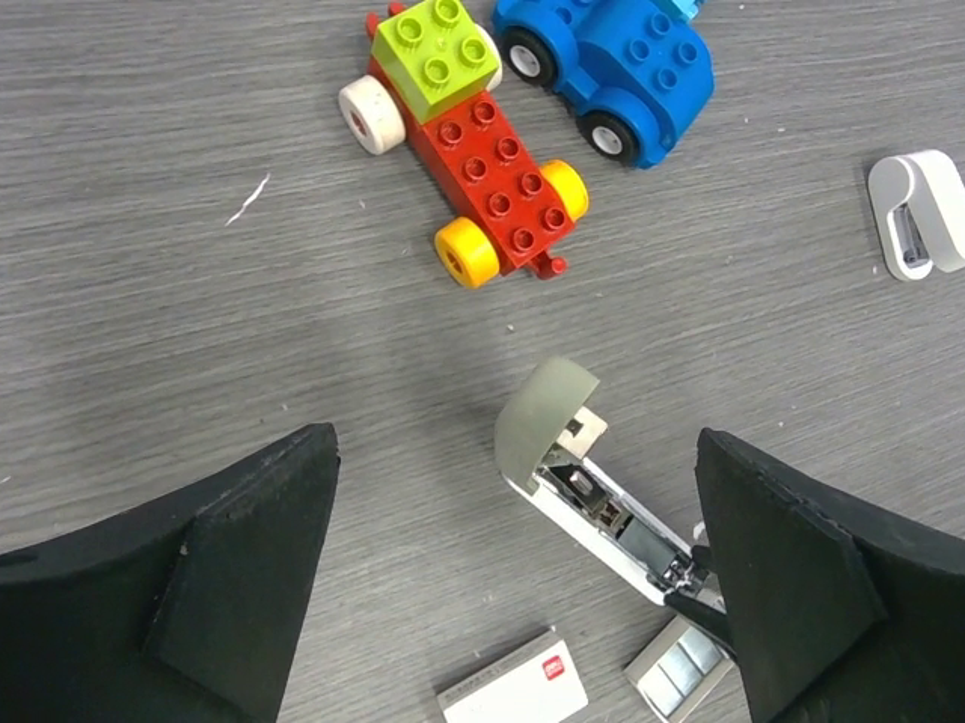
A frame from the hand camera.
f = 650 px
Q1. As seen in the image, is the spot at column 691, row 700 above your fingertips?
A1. No.

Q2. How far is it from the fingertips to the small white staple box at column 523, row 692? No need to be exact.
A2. The fingertips are 0.16 m from the small white staple box at column 523, row 692.

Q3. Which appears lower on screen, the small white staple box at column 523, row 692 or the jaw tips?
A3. The small white staple box at column 523, row 692 is lower in the picture.

